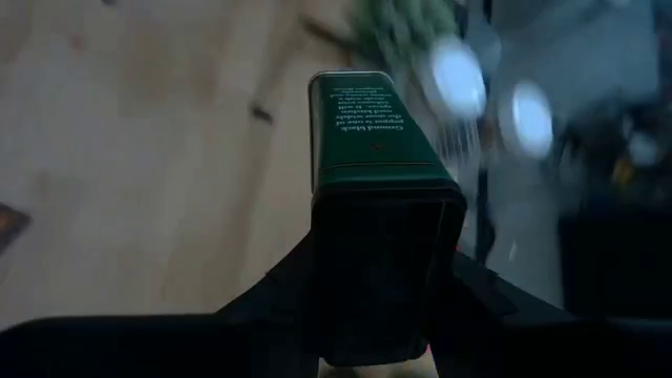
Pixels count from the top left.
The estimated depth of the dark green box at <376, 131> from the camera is 8.5 centimetres.
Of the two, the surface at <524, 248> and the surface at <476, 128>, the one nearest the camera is the surface at <476, 128>.
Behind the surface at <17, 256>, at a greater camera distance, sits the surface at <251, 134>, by 11.3 centimetres.
